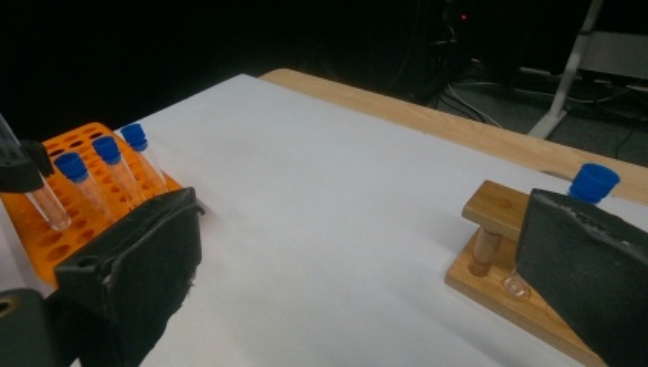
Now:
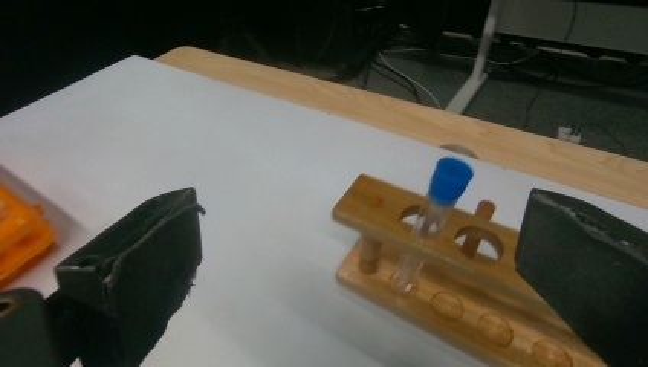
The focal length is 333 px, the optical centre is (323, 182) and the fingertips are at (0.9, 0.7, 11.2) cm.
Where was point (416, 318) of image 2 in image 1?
[529, 323]
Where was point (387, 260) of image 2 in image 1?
[497, 266]
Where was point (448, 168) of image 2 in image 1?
[593, 172]
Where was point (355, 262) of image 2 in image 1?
[465, 264]
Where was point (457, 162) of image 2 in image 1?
[602, 168]
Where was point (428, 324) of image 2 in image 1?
[543, 329]
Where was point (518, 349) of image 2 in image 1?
out of view
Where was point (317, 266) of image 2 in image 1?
[424, 266]
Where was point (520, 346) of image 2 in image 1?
out of view
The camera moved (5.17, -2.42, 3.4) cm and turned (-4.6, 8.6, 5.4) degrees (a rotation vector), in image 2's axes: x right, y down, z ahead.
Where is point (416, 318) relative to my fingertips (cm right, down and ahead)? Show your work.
In image 1: (529, 323)
Lens distortion: small
With the camera's turn undone = (529, 323) rotated by (4.6, -8.6, -5.4) degrees = (471, 268)
Parallax in x = 471 - 416 = 55 px
Pixels from centre = 471 - 323 = 148 px
Depth = (focal length × move right - pixels from centre × move ahead) / parallax = (333 × 5.17 - 148 × 3.4) / 55 = (1721.61 - 503.2) / 55 = 1218.41 / 55 = 22.2 cm
Right of the camera = (x - centre x) × depth / focal length = (416 - 323) × 22.2 / 333 = 6.2 cm
Down from the camera = (y - centre y) × depth / focal length = (318 - 182) × 22.2 / 333 = 9.1 cm
Offset = (right, down, depth) - fingertips = (6.2, 9.1, 22.2) - (0.9, 0.7, 11.2) = (5.3, 8.4, 11.0) cm
Would the fingertips close on that exact spot? no
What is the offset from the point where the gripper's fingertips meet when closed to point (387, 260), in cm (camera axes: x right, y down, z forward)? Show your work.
In image 1: (497, 266)
Lens distortion: small
With the camera's turn undone = (497, 266) rotated by (4.6, -8.6, -5.4) degrees = (441, 221)
Parallax in x = 441 - 387 = 54 px
Pixels from centre = 441 - 323 = 118 px
Depth = (focal length × move right - pixels from centre × move ahead) / parallax = (333 × 5.17 - 118 × 3.4) / 54 = (1721.61 - 401.2) / 54 = 1320.41 / 54 = 24.5 cm
Right of the camera = (x - centre x) × depth / focal length = (387 - 323) × 24.5 / 333 = 4.7 cm
Down from the camera = (y - centre y) × depth / focal length = (260 - 182) × 24.5 / 333 = 5.7 cm
Offset = (right, down, depth) - fingertips = (4.7, 5.7, 24.5) - (0.9, 0.7, 11.2) = (3.8, 5.0, 13.3) cm
Would the fingertips close on that exact spot? no
